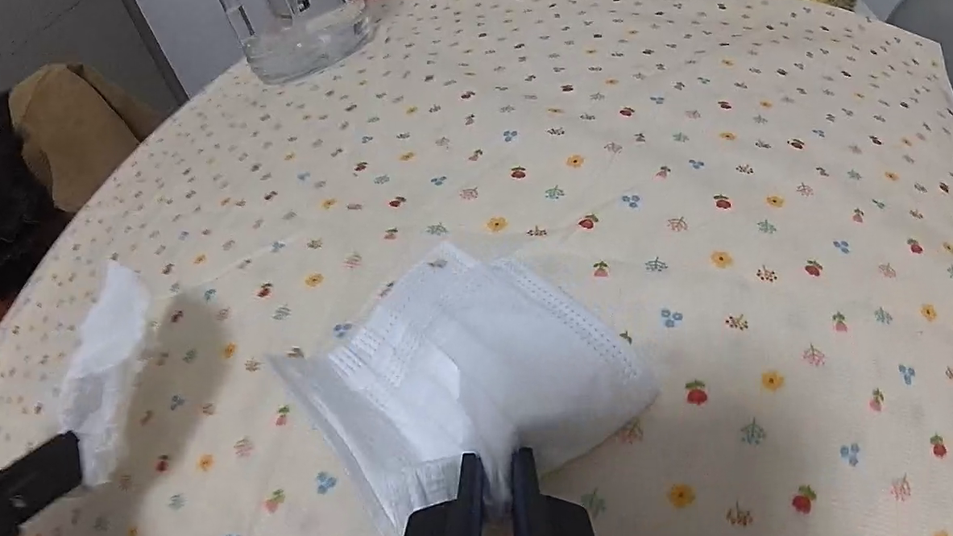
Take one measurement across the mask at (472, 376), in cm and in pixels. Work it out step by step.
Physical span ≈ 8.3 cm
Edges: (344, 464), (579, 303)
Apparent span = √((579 - 344)² + (464 - 303)²) = 285 px
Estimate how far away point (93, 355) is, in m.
0.139
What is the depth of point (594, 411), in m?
0.129
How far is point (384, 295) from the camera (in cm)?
18.6
